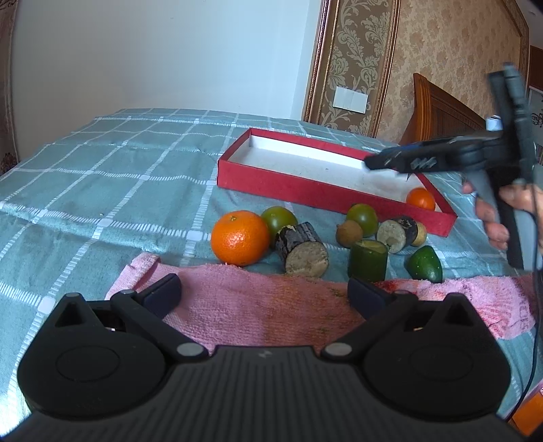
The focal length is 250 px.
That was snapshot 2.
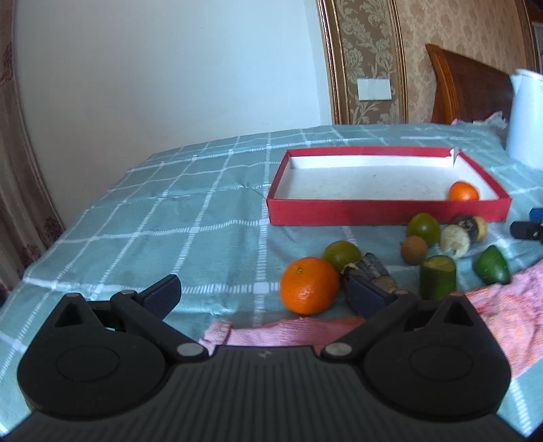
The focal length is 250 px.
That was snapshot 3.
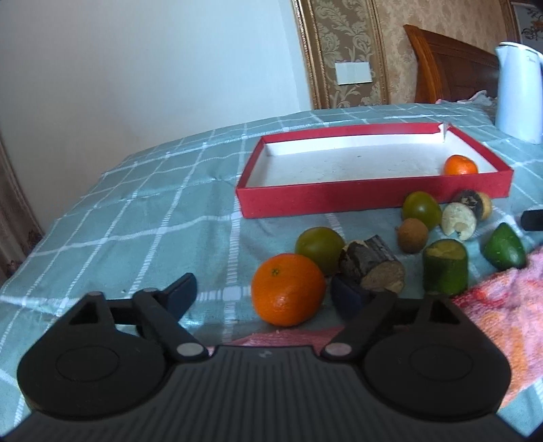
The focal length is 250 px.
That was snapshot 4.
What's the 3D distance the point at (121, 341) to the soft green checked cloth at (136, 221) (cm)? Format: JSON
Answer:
{"value_cm": 27.3}
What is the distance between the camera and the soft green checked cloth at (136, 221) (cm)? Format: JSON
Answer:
{"value_cm": 29.7}
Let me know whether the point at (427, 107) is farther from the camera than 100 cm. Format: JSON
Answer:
{"value": false}
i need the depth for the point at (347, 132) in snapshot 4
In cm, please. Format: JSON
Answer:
{"value_cm": 36.6}
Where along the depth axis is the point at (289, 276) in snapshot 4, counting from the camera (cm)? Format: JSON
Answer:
{"value_cm": 13.2}
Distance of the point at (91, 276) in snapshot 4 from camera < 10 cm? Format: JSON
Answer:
{"value": false}
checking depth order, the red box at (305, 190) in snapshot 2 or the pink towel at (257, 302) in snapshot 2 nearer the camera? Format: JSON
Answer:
{"value": "pink towel"}
